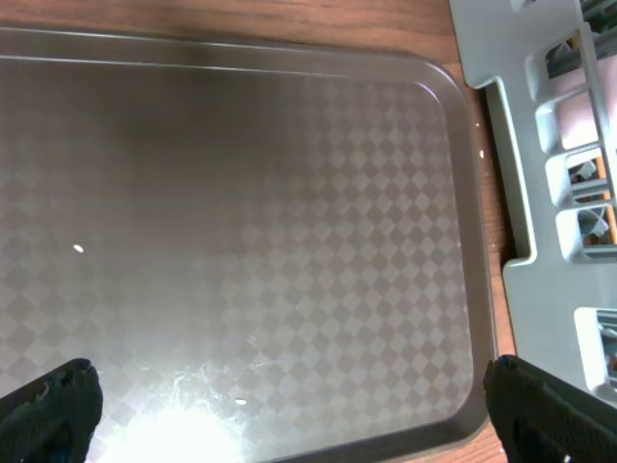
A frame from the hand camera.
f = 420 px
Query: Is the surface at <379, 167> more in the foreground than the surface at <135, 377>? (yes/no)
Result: No
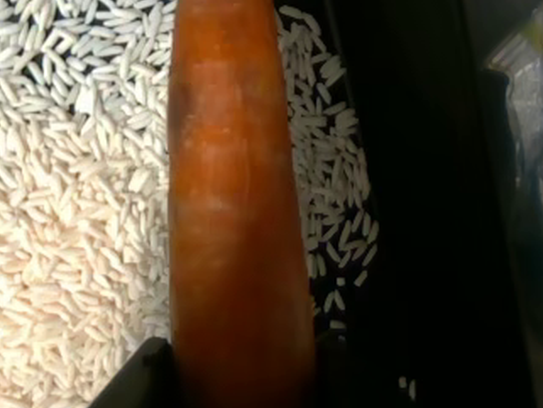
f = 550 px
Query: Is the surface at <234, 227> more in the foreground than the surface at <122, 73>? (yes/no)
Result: Yes
